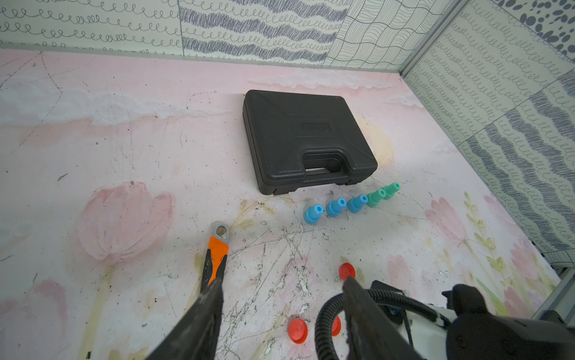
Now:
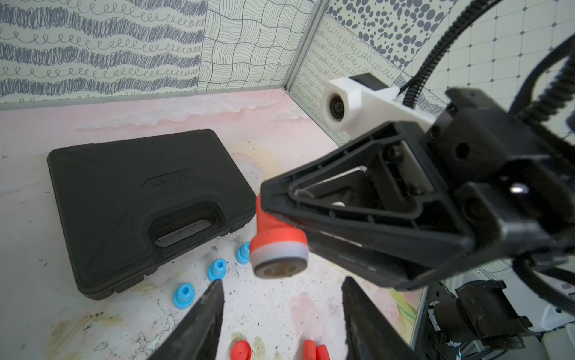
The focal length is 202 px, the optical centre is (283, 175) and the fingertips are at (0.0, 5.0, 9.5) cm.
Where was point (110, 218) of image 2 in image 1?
[281, 142]
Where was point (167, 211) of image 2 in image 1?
[314, 149]
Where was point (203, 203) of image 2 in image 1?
[336, 152]
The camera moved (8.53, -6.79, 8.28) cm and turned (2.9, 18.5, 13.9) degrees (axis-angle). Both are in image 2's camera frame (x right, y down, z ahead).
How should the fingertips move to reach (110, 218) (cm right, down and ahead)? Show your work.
In image 1: (281, 142)
Lens distortion: small
Corrected for the turn = (281, 142) rotated by (-2.9, -18.5, -13.9) degrees = (207, 160)
Parallax in x = 207 - 110 = 97 px
Pixels from centre = 207 - 283 = -76 px
Depth = (focal length × move right - pixels from centre × move ahead) / parallax = (202 × 8.53 - (-76) × 8.28) / 97 = (1723.06 - (-629.28)) / 97 = 2352.34 / 97 = 24.3 cm
Right of the camera ≈ -20.9 cm
Down from the camera ≈ 4.9 cm
From the fingertips = (right, down, depth) - fingertips = (-20.9, 4.9, 24.3) - (0.0, 5.0, 9.5) = (-20.9, -0.1, 14.8) cm
Between the fingers? no
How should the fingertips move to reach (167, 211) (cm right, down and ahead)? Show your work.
In image 1: (314, 149)
Lens distortion: small
Corrected for the turn = (314, 149) rotated by (-2.9, -18.5, -13.9) degrees = (243, 160)
Parallax in x = 243 - 167 = 76 px
Pixels from centre = 243 - 283 = -40 px
Depth = (focal length × move right - pixels from centre × move ahead) / parallax = (202 × 8.53 - (-40) × 8.28) / 76 = (1723.06 - (-331.2)) / 76 = 2054.26 / 76 = 27.0 cm
Right of the camera ≈ -15.5 cm
Down from the camera ≈ 4.5 cm
From the fingertips = (right, down, depth) - fingertips = (-15.5, 4.5, 27.0) - (0.0, 5.0, 9.5) = (-15.5, -0.5, 17.5) cm
Between the fingers? no
